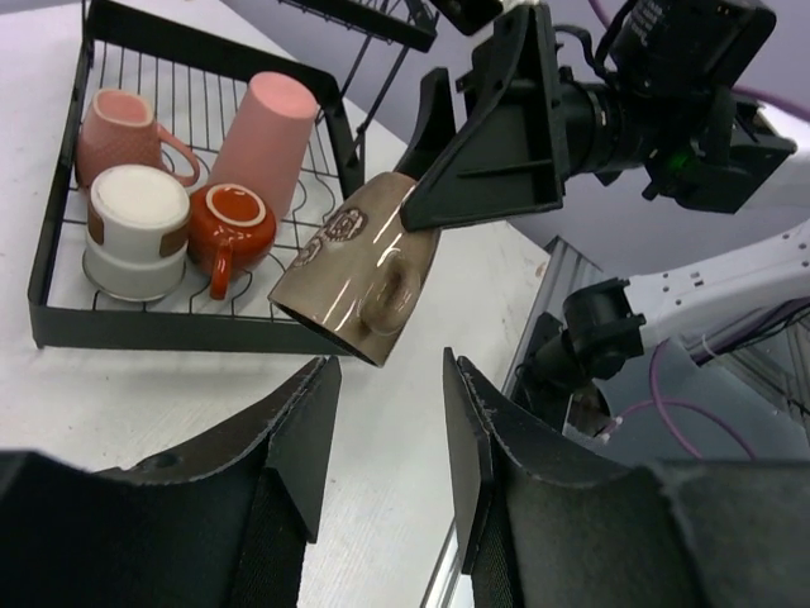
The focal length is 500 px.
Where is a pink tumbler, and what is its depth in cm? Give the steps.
Location: (260, 158)
Opposite edges: (232, 125), (302, 157)
Size in the image = √((302 − 232)² + (157 − 125)²) = 77 px
Actual size ≈ 6.7 cm
Distance from the camera = focal length × actual size / size in the image = 500 × 6.7 / 77 = 43.5 cm
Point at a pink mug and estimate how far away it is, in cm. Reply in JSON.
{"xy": [122, 133], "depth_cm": 38.7}
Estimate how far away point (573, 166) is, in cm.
29.9
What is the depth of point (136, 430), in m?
0.372
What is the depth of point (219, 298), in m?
0.421
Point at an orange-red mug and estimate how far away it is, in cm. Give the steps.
Location: (232, 227)
Opposite edges: (232, 184), (232, 279)
Size in the image = 279 − 184 = 95 px
Actual size ≈ 8.4 cm
Distance from the camera = focal length × actual size / size in the image = 500 × 8.4 / 95 = 44.2 cm
